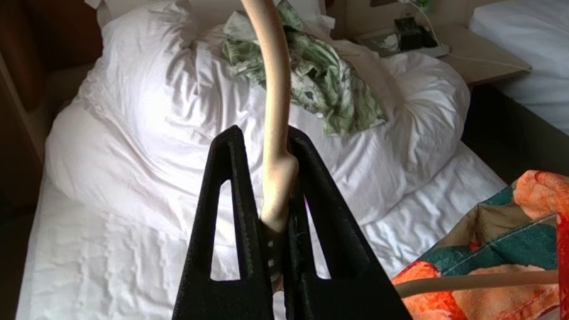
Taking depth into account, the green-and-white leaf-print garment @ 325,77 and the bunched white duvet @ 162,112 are 0.37 m apart.
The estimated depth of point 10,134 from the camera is 1.73 m.
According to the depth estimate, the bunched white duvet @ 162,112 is 0.96 m from the camera.
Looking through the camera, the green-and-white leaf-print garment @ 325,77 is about 1.04 m away.
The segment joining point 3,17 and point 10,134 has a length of 0.64 m.
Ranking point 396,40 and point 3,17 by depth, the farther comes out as point 396,40.
